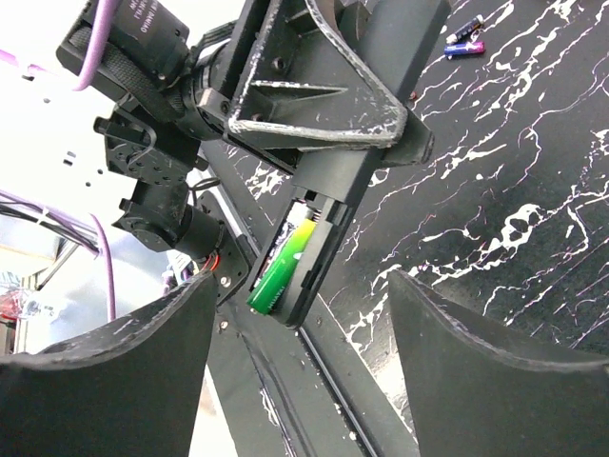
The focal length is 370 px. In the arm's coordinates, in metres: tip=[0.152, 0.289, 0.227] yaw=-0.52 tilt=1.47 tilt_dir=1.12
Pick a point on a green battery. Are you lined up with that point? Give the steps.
Green battery: at (284, 262)
Going straight down, the gripper lands at: (303, 281)
Error right in the image ≈ -0.007 m
Error up in the image ≈ 0.009 m
Image right, in the arm's axes = (cos(yaw), sin(yaw)) = (cos(-0.52), sin(-0.52)) = (0.868, -0.497)
Image up, in the arm's axes = (-sin(yaw), cos(yaw)) = (0.497, 0.868)
Move = error right × image right + error up × image up = -0.007 × (0.868, -0.497) + 0.009 × (0.497, 0.868) = (-0.002, 0.011) m
Target = tip + move = (0.152, 0.289) + (-0.002, 0.011) = (0.150, 0.300) m
Length of the move = √((-0.002)² + 0.011²) = 0.011 m
Lined up (within 0.02 m)? 0.011 < 0.02, so yes
